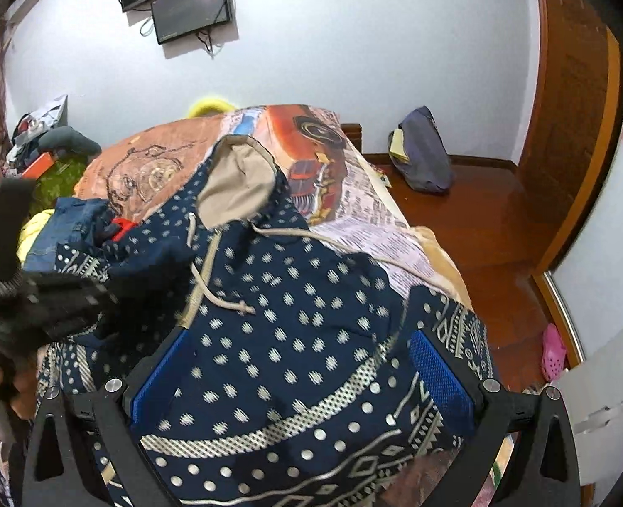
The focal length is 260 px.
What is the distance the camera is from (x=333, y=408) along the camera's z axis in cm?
17.0

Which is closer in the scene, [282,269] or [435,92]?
[282,269]

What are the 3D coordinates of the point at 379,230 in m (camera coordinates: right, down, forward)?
(0.091, -0.031, 0.336)

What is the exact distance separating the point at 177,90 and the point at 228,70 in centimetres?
30.2

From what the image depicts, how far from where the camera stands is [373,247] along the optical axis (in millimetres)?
305

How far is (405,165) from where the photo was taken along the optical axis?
1261 mm

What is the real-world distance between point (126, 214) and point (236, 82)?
0.992 m

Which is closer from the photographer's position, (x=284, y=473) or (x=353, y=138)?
(x=284, y=473)

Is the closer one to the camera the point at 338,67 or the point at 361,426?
the point at 361,426

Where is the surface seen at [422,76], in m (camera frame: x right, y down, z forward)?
(0.629, -0.980, 1.077)

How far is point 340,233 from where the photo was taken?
33.1 cm

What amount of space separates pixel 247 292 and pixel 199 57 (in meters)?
1.348

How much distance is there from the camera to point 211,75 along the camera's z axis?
102.7 cm

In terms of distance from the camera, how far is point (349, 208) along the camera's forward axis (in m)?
0.426

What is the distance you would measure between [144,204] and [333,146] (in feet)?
1.559

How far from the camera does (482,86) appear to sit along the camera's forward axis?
41.80 inches

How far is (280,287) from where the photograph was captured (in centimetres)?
25.7
